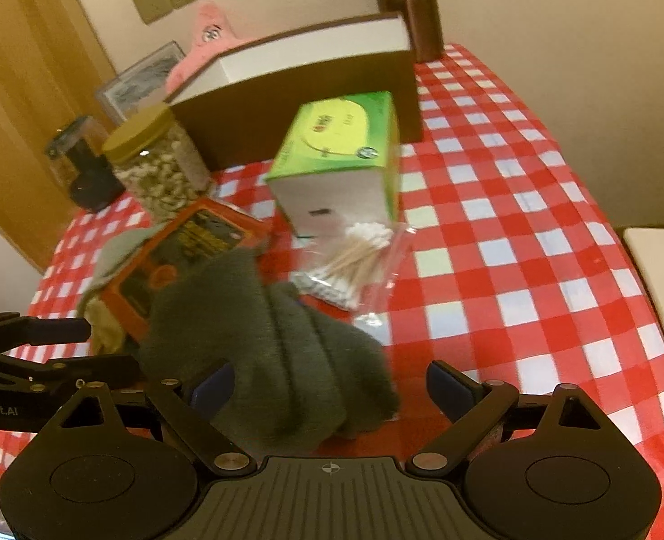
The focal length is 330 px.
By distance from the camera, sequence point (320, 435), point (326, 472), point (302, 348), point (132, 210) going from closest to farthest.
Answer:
point (326, 472)
point (320, 435)
point (302, 348)
point (132, 210)

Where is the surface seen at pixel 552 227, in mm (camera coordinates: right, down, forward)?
(195, -39, 253)

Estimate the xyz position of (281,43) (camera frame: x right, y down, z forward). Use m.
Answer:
(-0.087, -0.396, 0.490)

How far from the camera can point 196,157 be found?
0.371 meters

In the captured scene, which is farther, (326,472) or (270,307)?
(270,307)

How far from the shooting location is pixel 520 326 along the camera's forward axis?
0.212 metres

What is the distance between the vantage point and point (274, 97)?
0.343m

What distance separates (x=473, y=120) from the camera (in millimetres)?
378

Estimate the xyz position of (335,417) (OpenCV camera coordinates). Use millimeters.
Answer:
(2, 86, 186)

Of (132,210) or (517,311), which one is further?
(132,210)

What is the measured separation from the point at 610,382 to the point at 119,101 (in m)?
0.844

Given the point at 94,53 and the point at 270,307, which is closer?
the point at 270,307

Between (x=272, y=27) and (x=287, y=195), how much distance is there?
1.838ft

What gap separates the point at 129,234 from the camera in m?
0.342

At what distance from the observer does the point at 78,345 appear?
12.27 inches

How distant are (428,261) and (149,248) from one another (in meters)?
0.267

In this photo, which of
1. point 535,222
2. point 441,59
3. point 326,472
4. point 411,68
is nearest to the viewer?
point 326,472

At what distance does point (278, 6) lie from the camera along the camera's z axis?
544 mm

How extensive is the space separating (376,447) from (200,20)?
0.775m

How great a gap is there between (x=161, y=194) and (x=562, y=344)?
412 mm

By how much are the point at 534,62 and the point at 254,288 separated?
2.680 ft

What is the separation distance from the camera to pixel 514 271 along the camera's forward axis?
0.787 ft

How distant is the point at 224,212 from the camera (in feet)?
1.089
